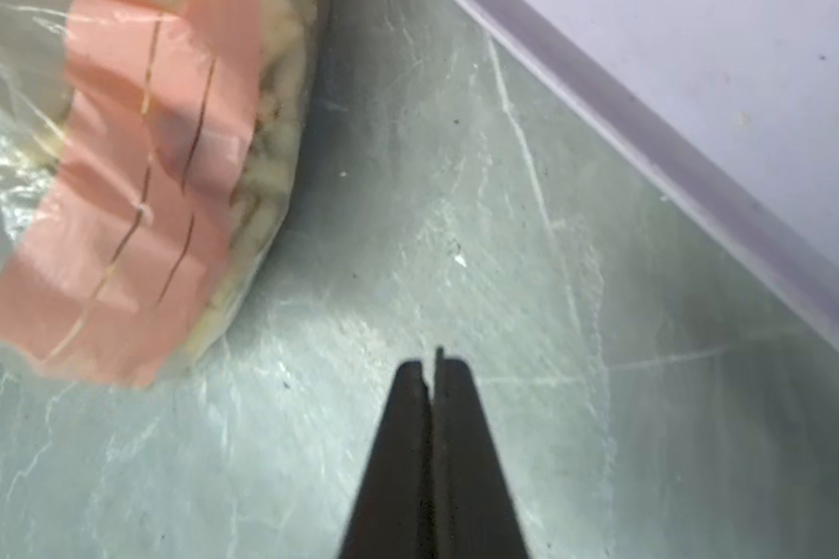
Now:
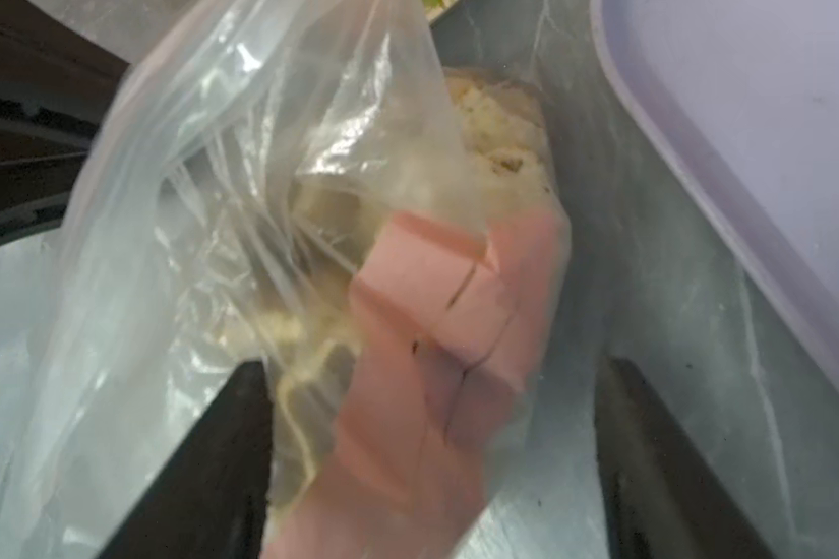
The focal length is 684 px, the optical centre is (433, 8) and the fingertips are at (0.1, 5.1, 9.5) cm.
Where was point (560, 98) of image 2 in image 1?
out of view
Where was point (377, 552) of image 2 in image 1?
[120, 269]
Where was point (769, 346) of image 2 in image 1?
[514, 83]
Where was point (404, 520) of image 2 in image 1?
[141, 238]
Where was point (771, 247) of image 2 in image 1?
[499, 0]
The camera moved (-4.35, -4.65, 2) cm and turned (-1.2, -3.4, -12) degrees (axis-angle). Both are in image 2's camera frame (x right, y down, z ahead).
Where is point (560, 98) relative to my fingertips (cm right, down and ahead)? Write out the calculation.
Match in image 1: out of view, so can't triangulate
Depth by eye ≈ 17.2 cm
Right of the camera ≈ 3.2 cm
Down from the camera ≈ 2.1 cm
From the fingertips = (right, down, depth) - fingertips = (3.2, 2.1, 17.2) - (0.1, 5.1, 9.5) = (3.1, -3.0, 7.7) cm
Would closing now pinch that exact spot? no
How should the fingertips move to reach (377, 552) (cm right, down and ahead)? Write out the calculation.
Match in image 1: (120, 269)
Lens distortion: small
Corrected for the turn = (120, 269) rotated by (1.2, 3.4, 12) degrees = (126, 182)
Parallax in y = 182 - 552 = -370 px
Pixels from centre = 182 - 8 = 174 px
Depth = (focal length * move down - pixels from centre * move ahead) / parallax = (684 * (-4.65) - 174 * 2) / (-370) = (-3180.6 - 348) / (-370) = -3528.6 / (-370) = 9.5 cm
Right of the camera ≈ -0.8 cm
Down from the camera ≈ 7.1 cm
From the fingertips = (right, down, depth) - fingertips = (-0.8, 7.1, 9.5) - (0.1, 5.1, 9.5) = (-0.9, 2.0, 0.0) cm
Would closing now pinch that exact spot? no
